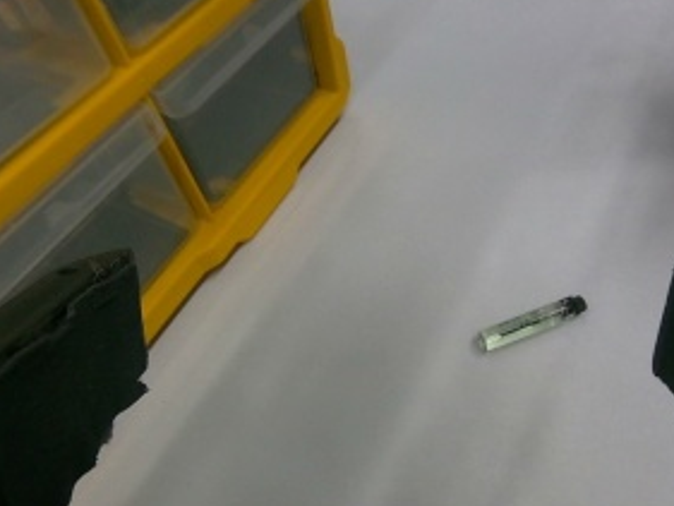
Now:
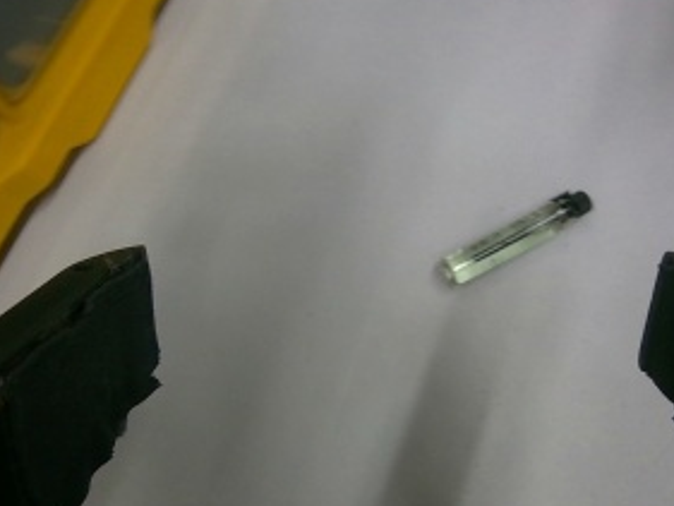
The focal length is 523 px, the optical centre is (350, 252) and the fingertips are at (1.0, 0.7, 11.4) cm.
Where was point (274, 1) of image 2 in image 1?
[378, 164]
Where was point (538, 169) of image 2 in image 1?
[552, 280]
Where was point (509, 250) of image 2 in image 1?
[526, 330]
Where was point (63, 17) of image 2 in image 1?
[249, 163]
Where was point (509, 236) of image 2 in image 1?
[526, 320]
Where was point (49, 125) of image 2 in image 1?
[232, 224]
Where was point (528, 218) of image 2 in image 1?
[540, 309]
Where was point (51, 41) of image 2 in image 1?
[238, 177]
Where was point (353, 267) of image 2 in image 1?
[415, 334]
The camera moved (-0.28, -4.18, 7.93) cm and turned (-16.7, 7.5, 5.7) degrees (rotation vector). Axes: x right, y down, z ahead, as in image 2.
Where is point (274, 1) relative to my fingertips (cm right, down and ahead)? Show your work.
Same point in image 1: (378, 164)
Lens distortion: small
With the camera's turn undone = (378, 164) rotated by (16.7, -7.5, -5.7) degrees = (290, -5)
Shift in x = 290 - 274 = 16 px
Pixels from centre = 290 - 350 = -60 px
Depth = (focal length * move right - pixels from centre * move ahead) / shift = (523 * (-0.28) - (-60) * 7.93) / 16 = (-146.44 - (-475.8)) / 16 = 329.36 / 16 = 20.6 cm
Right of the camera = (x - centre x) * depth / focal length = (274 - 350) * 20.6 / 523 = -3.0 cm
Down from the camera = (y - centre y) * depth / focal length = (1 - 252) * 20.6 / 523 = -9.9 cm
Offset = (right, down, depth) - fingertips = (-3.0, -9.9, 20.6) - (1.0, 0.7, 11.4) = (-4.0, -10.6, 9.2) cm
Between the fingers? no
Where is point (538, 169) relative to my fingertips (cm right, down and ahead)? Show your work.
Same point in image 1: (552, 280)
Lens distortion: small
With the camera's turn undone = (552, 280) rotated by (16.7, -7.5, -5.7) degrees = (476, 110)
Shift in x = 476 - 538 = -62 px
Pixels from centre = 476 - 350 = 126 px
Depth = (focal length * move right - pixels from centre * move ahead) / shift = (523 * (-0.28) - 126 * 7.93) / (-62) = (-146.44 - 999.18) / (-62) = -1145.62 / (-62) = 18.5 cm
Right of the camera = (x - centre x) * depth / focal length = (538 - 350) * 18.5 / 523 = 6.7 cm
Down from the camera = (y - centre y) * depth / focal length = (169 - 252) * 18.5 / 523 = -2.9 cm
Offset = (right, down, depth) - fingertips = (6.7, -2.9, 18.5) - (1.0, 0.7, 11.4) = (5.7, -3.6, 7.1) cm
Between the fingers? no
